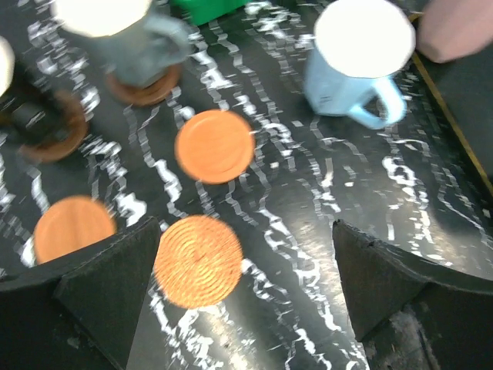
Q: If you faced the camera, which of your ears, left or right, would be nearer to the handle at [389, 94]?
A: left
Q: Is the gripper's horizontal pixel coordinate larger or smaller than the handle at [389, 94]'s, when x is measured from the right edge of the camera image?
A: larger
